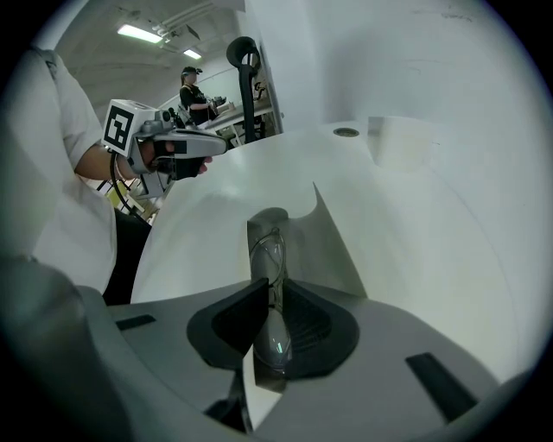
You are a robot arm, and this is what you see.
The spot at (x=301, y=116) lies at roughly 54.8cm from the camera.
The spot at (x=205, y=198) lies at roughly 23.9cm from the camera.
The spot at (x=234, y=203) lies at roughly 21.0cm from the camera.
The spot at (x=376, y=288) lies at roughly 9.8cm from the camera.
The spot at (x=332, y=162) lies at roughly 22.0cm from the camera.
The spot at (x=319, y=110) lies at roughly 52.3cm from the camera.
